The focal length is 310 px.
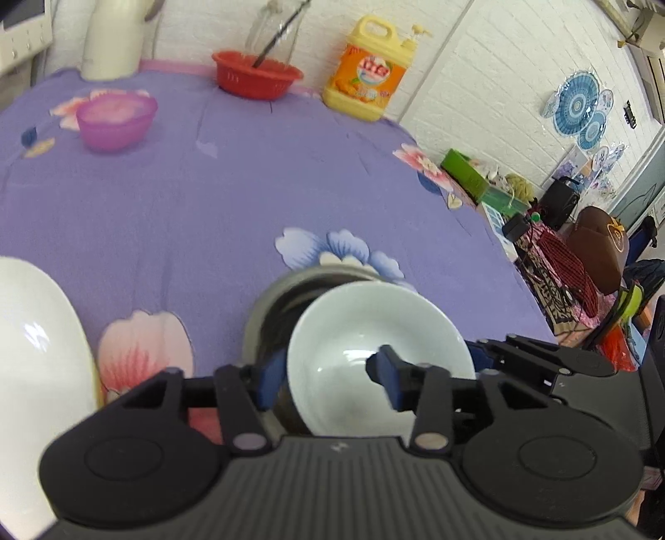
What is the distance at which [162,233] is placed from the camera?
0.715 ft

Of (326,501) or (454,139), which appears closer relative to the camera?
(326,501)

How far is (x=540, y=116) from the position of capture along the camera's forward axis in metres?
0.850

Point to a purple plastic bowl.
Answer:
[114,121]

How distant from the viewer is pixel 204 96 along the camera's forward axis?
0.416 metres

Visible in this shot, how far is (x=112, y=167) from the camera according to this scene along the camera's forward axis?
0.769 ft

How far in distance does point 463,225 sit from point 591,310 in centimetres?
72.1

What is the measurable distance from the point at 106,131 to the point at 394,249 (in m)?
0.335

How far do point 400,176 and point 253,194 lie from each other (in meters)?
0.269

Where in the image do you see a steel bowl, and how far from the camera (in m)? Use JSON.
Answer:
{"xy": [266, 308], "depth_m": 0.178}

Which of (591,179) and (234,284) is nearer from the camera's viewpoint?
(234,284)

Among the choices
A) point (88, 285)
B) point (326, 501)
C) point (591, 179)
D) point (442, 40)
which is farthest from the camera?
point (591, 179)

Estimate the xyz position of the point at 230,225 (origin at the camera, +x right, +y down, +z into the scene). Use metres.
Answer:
(-0.099, -0.044, 0.256)

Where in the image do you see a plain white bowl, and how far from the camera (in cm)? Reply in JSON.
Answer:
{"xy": [353, 324], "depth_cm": 17.5}

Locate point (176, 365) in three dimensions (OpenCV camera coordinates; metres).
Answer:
(-0.101, 0.054, 0.162)

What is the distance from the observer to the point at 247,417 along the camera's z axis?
2.68 inches

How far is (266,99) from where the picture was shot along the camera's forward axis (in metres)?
0.491

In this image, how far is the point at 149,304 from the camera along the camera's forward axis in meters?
0.177

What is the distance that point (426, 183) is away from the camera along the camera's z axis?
495mm

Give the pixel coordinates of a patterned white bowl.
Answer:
(33, 332)

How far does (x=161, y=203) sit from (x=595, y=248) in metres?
1.407
